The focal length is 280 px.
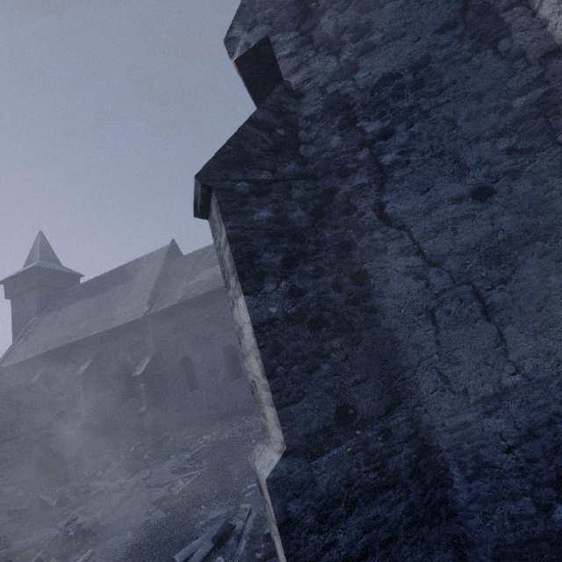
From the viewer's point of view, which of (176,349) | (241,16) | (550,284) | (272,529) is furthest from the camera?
(176,349)

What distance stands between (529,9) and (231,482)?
942 cm

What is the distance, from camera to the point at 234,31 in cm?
374

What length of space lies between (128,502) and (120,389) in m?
9.79

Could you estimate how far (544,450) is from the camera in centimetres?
222

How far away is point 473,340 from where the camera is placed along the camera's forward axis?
2469 millimetres

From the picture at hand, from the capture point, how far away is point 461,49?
286cm

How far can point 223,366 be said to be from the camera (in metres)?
15.5

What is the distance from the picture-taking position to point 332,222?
2.95m

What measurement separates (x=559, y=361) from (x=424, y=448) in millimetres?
1299

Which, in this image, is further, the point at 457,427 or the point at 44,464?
the point at 44,464

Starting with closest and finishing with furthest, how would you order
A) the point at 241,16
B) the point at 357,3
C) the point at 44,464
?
1. the point at 357,3
2. the point at 241,16
3. the point at 44,464

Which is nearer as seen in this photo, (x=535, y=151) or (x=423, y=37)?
(x=535, y=151)

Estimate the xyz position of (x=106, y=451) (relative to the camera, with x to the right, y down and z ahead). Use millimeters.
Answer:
(-10099, 9896, 16281)

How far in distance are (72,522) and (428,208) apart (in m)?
11.2

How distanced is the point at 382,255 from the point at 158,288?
724 inches

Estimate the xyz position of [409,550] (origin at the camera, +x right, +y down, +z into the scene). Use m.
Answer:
(0.98, 2.06, 2.15)

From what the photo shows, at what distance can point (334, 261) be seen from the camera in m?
2.80

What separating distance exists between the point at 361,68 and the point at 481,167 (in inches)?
67.3

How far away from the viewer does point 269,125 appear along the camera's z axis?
120 inches

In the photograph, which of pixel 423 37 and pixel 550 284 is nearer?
pixel 550 284

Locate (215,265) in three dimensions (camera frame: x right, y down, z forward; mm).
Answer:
(-4249, -998, 18250)

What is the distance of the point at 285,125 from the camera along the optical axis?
123 inches
